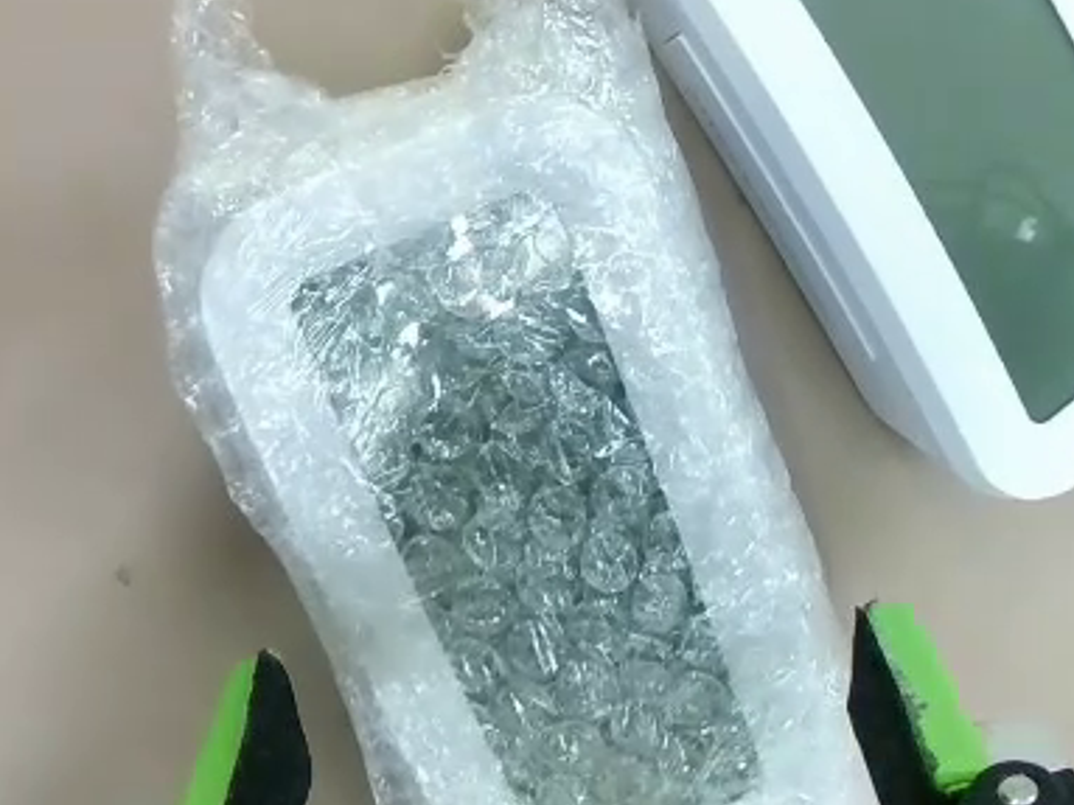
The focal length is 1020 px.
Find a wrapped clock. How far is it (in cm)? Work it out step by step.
Pixel: (511, 556)
Endpoints: (268, 538), (744, 378)
Size in pixels = sqrt((744 - 268)**2 + (538 - 378)**2) = 502 px
Real size ~ 7.7 cm
Distance from the camera = focal length * real size / size in pixels = 1020 * 7.7 / 502 = 15.6 cm
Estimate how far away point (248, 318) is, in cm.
14.4
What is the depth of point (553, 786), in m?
0.159
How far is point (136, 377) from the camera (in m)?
0.196
